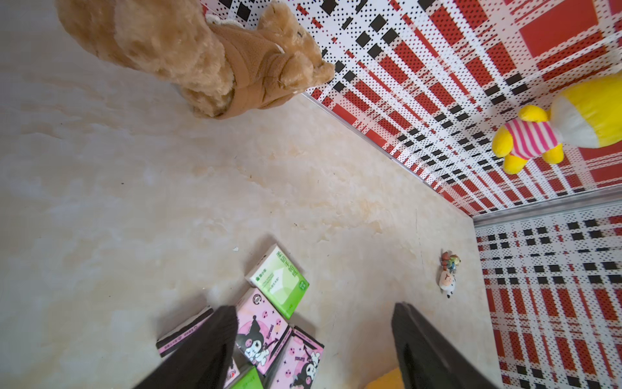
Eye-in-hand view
Test: the pink pack at (264,330) width greater than 13 centimetres? Write 1 for yes and 0 for no.
=> 0
Whats the length of the green pack at (275,276)
No need to be exact.
=> 7 centimetres.
